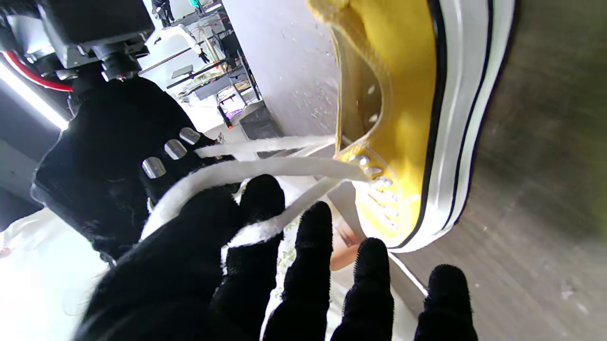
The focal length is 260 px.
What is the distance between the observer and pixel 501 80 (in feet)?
0.35

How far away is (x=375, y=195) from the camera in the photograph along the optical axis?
18.2 centimetres

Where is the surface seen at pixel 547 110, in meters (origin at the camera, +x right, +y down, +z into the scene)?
(0.096, -0.028, 0.097)

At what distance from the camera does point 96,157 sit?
14.1 cm

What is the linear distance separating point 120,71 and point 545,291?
249mm

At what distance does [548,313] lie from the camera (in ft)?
0.46

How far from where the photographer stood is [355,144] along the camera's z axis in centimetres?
13.9

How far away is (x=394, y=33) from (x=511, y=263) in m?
0.15

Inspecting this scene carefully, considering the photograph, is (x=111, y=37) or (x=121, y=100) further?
(x=121, y=100)

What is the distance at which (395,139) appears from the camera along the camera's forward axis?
127 mm

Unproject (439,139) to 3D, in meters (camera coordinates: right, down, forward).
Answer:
(0.068, -0.021, 0.121)

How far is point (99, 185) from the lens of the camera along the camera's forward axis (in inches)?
5.40

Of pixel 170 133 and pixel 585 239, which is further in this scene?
pixel 170 133

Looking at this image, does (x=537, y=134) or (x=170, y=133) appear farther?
(x=170, y=133)

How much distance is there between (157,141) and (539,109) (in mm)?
193

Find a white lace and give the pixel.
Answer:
[266,171]

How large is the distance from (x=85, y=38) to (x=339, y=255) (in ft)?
1.66

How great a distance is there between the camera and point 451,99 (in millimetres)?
105
